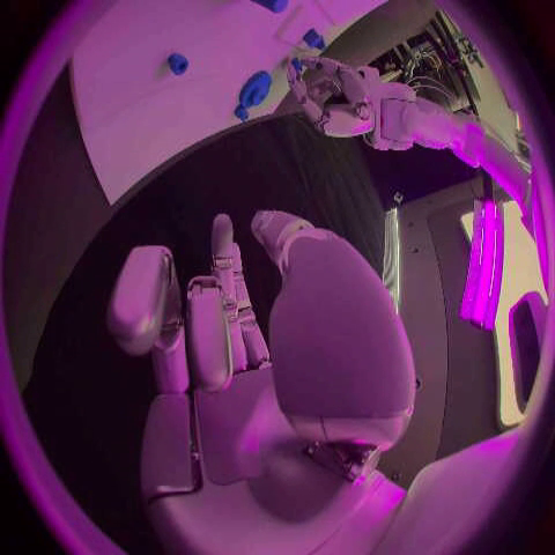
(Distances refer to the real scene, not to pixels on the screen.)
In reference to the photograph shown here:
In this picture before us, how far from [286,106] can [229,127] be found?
221mm

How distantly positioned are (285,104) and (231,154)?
21.4 cm

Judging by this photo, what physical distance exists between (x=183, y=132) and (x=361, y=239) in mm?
1609

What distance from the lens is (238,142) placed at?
28.4 centimetres

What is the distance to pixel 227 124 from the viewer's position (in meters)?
0.22

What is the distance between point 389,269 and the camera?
2100 mm

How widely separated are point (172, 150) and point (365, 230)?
5.980ft

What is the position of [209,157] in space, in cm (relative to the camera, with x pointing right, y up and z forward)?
(-11.9, 17.6, 24.1)

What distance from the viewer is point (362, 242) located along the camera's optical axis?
144.7cm

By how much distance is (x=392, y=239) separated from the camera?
2.24 meters

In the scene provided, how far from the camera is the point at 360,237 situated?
1405 mm

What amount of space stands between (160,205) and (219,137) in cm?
15.1

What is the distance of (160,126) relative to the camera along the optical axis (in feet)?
0.37

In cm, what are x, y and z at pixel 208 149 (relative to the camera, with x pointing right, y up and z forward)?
(-12.2, 18.9, 23.7)

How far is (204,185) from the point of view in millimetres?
241

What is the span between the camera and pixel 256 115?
0.28m

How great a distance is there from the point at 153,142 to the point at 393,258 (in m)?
2.90

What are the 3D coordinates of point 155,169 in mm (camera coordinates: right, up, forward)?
(-170, 123, 163)
